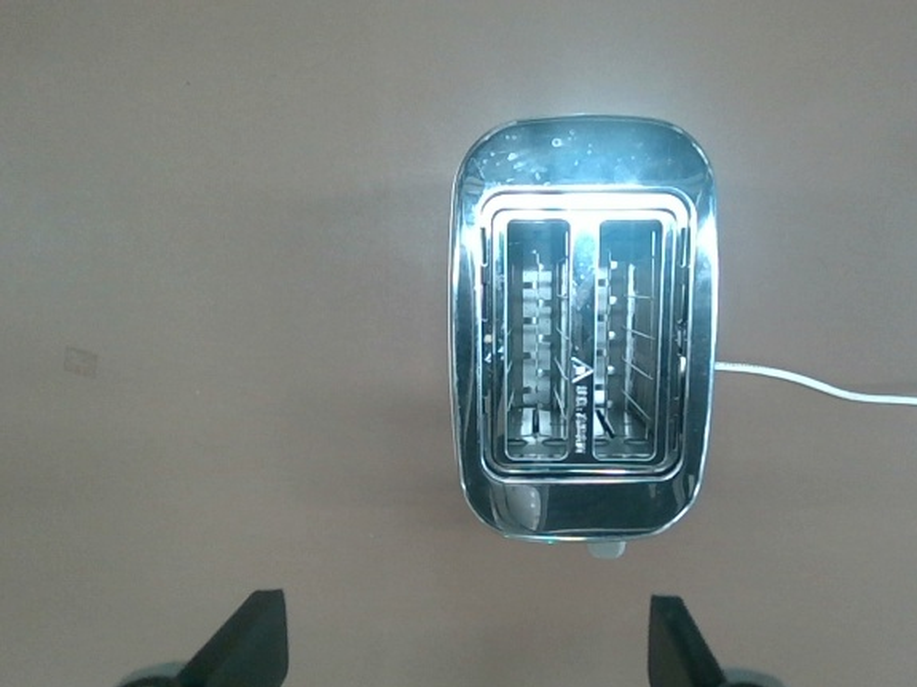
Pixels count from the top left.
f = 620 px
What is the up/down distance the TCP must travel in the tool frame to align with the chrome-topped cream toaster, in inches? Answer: 2.7 inches up
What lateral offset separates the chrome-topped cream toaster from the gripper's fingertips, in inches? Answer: 2.1 inches right
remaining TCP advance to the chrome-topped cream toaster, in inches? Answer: 8.3 inches
